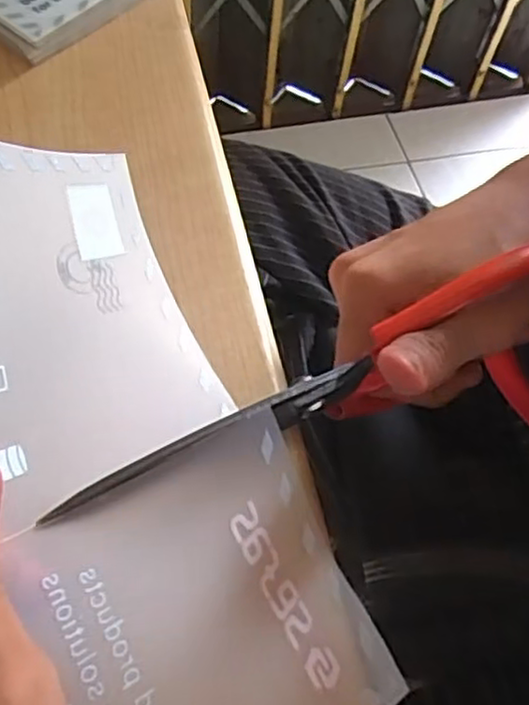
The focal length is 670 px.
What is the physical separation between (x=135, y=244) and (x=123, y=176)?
0.028m

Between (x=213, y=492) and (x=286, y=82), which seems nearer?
(x=213, y=492)

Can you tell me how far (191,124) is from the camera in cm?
31.9

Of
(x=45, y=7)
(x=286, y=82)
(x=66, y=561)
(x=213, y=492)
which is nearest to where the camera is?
(x=66, y=561)

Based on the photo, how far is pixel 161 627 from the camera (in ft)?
0.690

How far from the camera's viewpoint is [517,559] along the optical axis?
38.8 centimetres

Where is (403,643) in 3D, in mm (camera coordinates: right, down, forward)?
(72, 149, 396)

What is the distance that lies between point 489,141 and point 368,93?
27.5 centimetres

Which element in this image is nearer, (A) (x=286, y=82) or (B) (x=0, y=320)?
(B) (x=0, y=320)

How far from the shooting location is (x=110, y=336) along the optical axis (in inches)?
9.65

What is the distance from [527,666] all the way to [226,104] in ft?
3.883

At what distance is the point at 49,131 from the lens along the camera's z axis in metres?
0.305

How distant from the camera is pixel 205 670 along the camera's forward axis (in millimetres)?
211

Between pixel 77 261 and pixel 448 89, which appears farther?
pixel 448 89

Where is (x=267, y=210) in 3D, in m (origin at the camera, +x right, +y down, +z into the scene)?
(0.002, -0.113, 0.514)

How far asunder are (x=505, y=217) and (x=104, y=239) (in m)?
0.155

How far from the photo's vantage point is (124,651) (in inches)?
8.01

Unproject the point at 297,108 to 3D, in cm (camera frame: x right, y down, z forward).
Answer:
(7.2, -53.1, 139.1)

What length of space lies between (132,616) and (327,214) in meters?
0.360

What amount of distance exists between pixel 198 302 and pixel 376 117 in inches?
47.31

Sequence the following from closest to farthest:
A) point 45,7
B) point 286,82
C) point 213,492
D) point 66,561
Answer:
1. point 66,561
2. point 213,492
3. point 45,7
4. point 286,82

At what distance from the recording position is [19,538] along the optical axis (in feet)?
0.675

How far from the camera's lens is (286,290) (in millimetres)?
496
